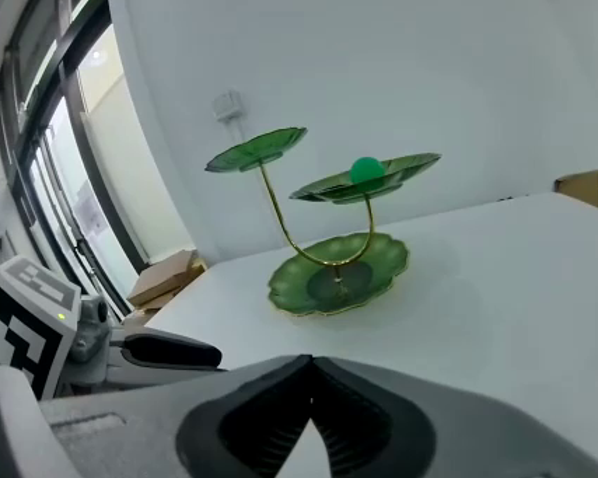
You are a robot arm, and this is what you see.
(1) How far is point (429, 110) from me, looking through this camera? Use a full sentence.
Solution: The depth at point (429, 110) is 50.9 cm.
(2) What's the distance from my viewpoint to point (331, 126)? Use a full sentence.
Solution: Along the camera's viewing axis, point (331, 126) is 59.1 cm out.
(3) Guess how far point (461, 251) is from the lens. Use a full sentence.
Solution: The distance from the camera to point (461, 251) comes out to 31.9 cm.
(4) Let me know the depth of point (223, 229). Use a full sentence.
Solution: Point (223, 229) sits 79.9 cm from the camera.
